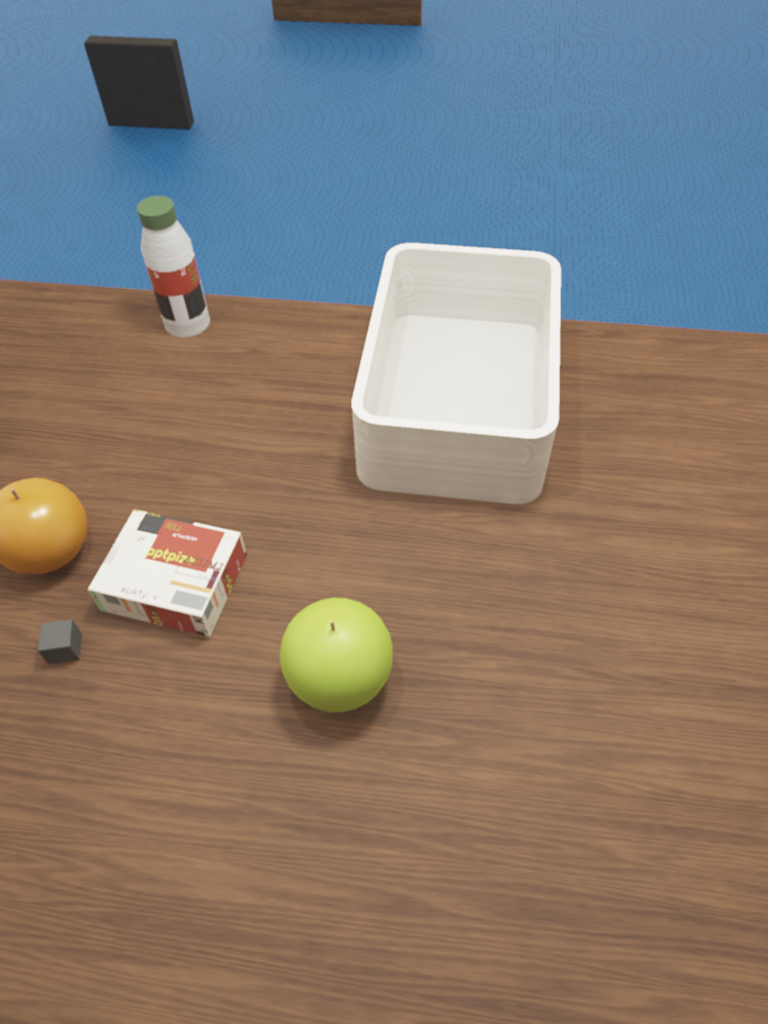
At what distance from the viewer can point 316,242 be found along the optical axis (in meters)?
2.36

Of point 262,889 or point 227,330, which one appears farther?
point 227,330

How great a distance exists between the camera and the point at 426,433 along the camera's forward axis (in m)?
0.56

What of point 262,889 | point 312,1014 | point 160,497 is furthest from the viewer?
point 160,497

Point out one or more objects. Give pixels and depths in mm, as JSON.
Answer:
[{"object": "bin", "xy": [460, 370], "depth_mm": 692}, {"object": "cube", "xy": [60, 641], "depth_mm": 517}]

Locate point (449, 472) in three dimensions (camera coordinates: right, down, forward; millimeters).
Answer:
(49, -30, 586)

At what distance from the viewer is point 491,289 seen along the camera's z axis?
27.66 inches

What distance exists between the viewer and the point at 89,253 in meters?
2.35

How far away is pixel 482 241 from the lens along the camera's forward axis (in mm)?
2350

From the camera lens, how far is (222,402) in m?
0.68

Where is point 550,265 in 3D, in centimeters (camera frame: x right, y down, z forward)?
(14.2, -21.0, 66.4)

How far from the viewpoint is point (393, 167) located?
2.61 m

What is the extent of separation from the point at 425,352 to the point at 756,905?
48.6cm

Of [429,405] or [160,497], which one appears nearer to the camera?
[160,497]

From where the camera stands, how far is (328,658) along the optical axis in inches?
18.14

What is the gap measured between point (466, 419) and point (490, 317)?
0.13 m

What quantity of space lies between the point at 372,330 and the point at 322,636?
10.47 inches

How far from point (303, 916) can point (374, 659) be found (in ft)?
0.48
